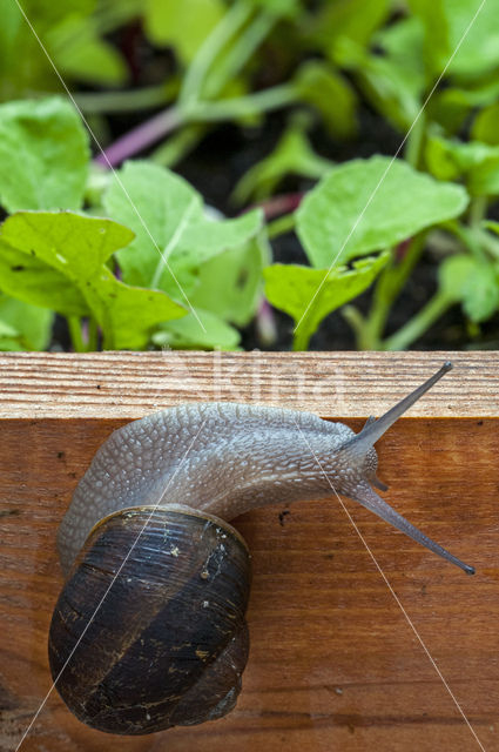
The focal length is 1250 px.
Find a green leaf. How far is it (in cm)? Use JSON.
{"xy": [371, 209], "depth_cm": 21.6}
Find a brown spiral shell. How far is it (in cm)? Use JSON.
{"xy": [154, 622], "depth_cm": 16.1}
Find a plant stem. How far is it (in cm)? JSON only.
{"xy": [193, 114], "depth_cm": 31.2}
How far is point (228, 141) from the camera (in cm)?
32.4
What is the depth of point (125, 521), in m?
0.165
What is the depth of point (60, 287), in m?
0.207
